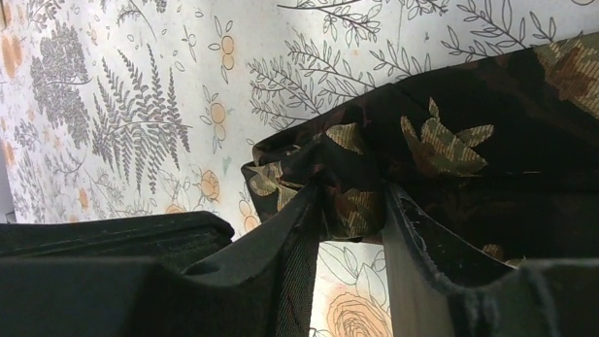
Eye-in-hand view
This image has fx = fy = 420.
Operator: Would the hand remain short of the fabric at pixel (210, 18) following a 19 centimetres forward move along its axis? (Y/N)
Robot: N.
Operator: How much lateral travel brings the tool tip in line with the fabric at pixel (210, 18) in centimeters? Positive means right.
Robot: -7.1
